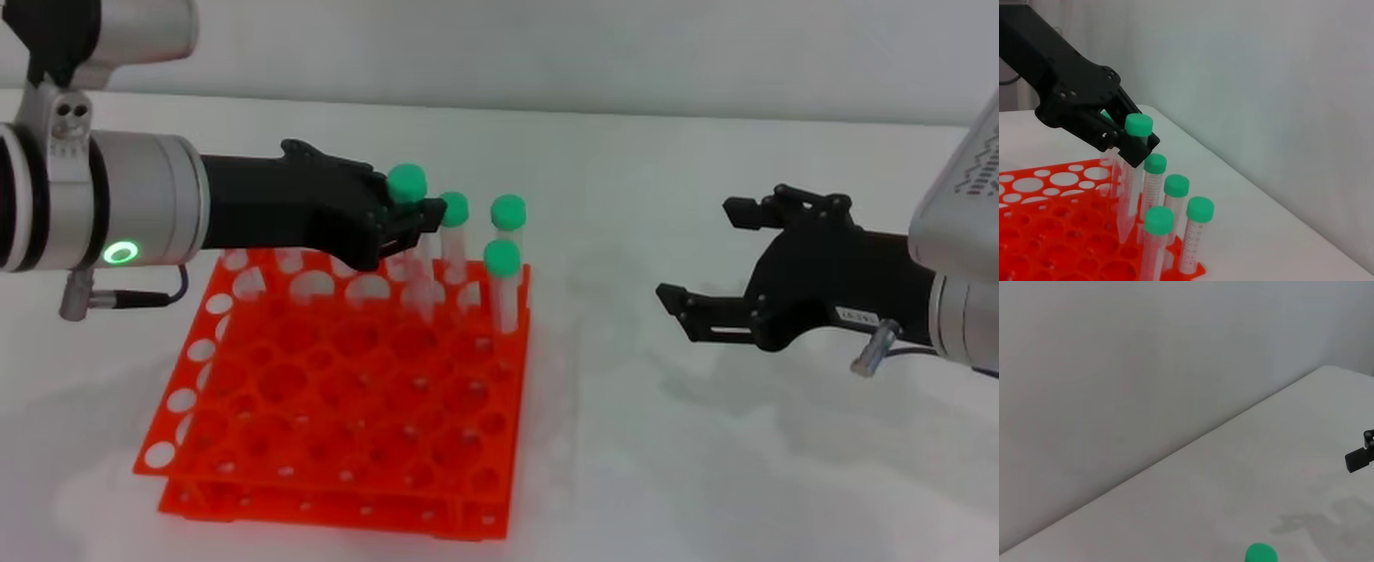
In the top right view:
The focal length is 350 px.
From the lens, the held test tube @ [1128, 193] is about 32.5 centimeters away.
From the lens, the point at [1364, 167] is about 39.9 centimeters away.
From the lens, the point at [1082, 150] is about 51.7 centimeters away.
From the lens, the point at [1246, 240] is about 40.5 centimeters away.
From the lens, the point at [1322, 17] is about 41.0 centimeters away.
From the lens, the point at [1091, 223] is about 35.1 centimeters away.
